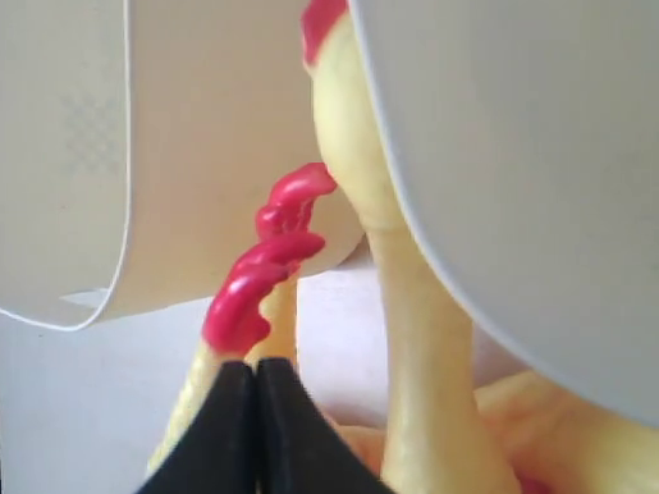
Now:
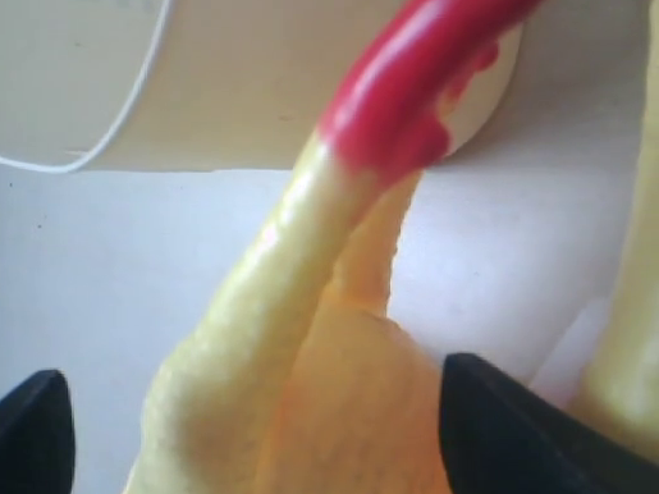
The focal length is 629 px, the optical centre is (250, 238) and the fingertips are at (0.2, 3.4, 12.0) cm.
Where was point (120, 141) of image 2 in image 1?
[109, 308]
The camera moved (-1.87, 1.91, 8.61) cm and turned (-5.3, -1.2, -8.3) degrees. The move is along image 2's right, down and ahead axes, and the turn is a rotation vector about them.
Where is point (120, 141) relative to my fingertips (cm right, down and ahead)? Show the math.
Same point in image 1: (109, 308)
Lens distortion: small
Corrected for the turn = (109, 308) rotated by (5.3, 1.2, 8.3) degrees = (119, 230)
Shift in y = 230 - 141 = 89 px
Pixels from centre = 230 - 238 = -8 px
Depth = (focal length * move down - pixels from centre * move ahead) / shift = (629 * 1.91 - (-8) * 8.61) / 89 = (1201.39 - (-68.88)) / 89 = 1270.27 / 89 = 14.3 cm
Right of the camera = (x - centre x) * depth / focal length = (120 - 250) * 14.3 / 629 = -3.0 cm
Down from the camera = (y - centre y) * depth / focal length = (141 - 238) * 14.3 / 629 = -2.2 cm
From the fingertips = (right, down, depth) - fingertips = (-3.0, -2.2, 14.3) - (0.2, 3.4, 12.0) = (-3.2, -5.6, 2.3) cm
Would closing now pinch that exact spot? no
